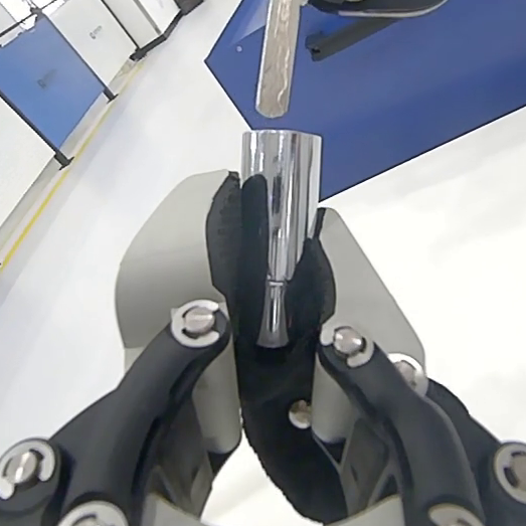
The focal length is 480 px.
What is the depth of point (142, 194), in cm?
279.7
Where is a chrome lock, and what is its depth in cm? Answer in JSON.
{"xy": [283, 183], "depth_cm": 11.0}
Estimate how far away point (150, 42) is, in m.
6.50
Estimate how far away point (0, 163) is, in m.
3.74
